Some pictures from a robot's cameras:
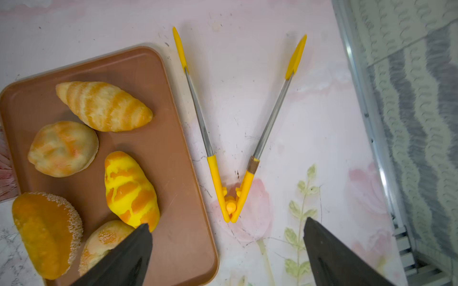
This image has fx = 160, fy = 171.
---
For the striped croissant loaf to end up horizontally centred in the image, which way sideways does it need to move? right
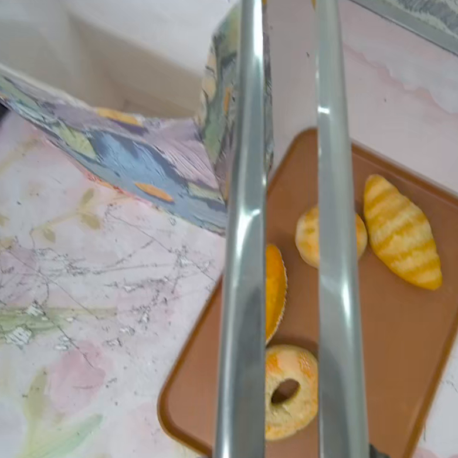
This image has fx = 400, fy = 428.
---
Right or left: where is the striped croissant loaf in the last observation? right
